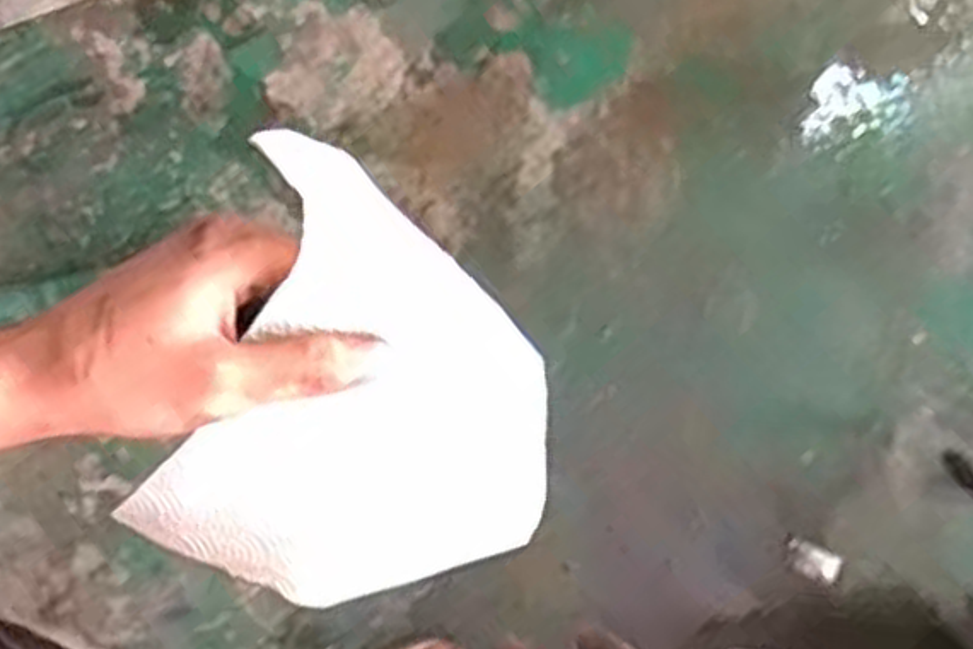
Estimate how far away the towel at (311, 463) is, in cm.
41.0
